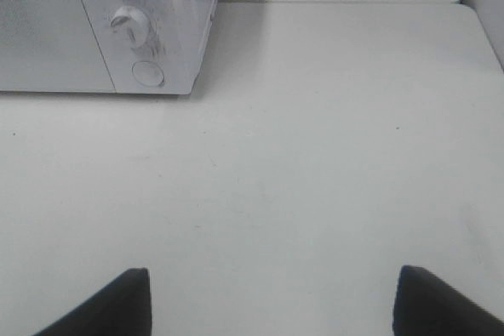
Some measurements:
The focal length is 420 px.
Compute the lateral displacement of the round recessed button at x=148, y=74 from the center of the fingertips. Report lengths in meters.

It's 0.135m to the left.

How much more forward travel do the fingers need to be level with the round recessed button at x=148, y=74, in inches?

That'd be 16.2in.

